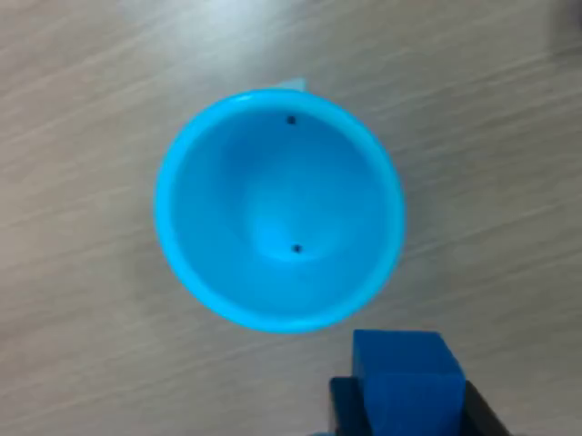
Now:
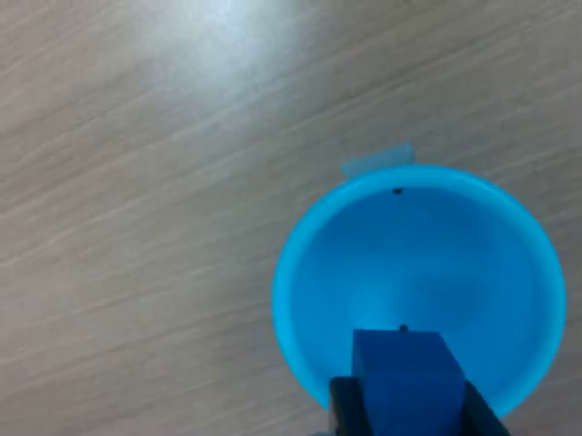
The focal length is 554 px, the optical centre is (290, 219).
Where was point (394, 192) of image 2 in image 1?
[287, 121]
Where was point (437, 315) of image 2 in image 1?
[325, 237]
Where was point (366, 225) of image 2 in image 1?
[264, 154]
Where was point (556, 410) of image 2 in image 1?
[428, 324]
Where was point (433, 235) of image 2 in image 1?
[322, 165]
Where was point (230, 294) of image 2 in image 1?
[144, 215]
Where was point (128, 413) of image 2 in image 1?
[53, 321]
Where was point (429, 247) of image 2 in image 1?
[319, 175]
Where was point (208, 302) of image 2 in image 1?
[124, 221]
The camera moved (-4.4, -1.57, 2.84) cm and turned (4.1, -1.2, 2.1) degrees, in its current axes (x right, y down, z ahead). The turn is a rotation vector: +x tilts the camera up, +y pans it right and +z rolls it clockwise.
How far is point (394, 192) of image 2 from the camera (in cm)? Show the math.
Same point in image 1: (287, 121)
Lens distortion: small
With the camera's turn undone = (287, 121) rotated by (-4.1, 1.2, -2.1) degrees = (296, 161)
Parallax in x = 296 − 394 = -98 px
Pixels from centre = 296 − 290 = 6 px
Depth = (focal length × move right − pixels from centre × move ahead) ÷ parallax = (554 × (-4.4) − 6 × 2.84) ÷ (-98) = (-2437.6 − 17.04) ÷ (-98) = -2454.64 ÷ (-98) = 25.0 cm
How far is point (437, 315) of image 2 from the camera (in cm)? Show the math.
Same point in image 1: (325, 237)
Lens distortion: small
With the camera's turn undone = (325, 237) rotated by (-4.1, 1.2, -2.1) degrees = (338, 275)
Parallax in x = 338 − 437 = -99 px
Pixels from centre = 338 − 290 = 48 px
Depth = (focal length × move right − pixels from centre × move ahead) ÷ parallax = (554 × (-4.4) − 48 × 2.84) ÷ (-99) = (-2437.6 − 136.32) ÷ (-99) = -2573.92 ÷ (-99) = 26.0 cm
